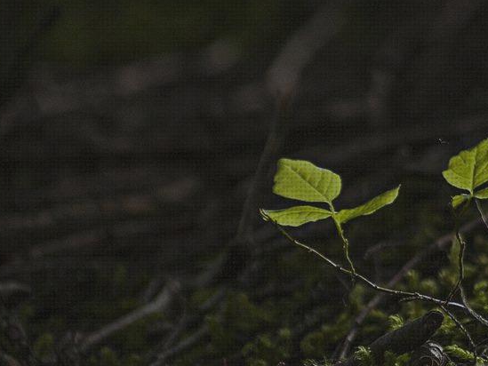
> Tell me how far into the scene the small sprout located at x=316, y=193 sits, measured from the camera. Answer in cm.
29.4cm
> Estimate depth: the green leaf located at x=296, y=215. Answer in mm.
296mm
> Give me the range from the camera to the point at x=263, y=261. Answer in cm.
43.3cm
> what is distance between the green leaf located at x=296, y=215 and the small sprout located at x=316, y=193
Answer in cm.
1.1cm
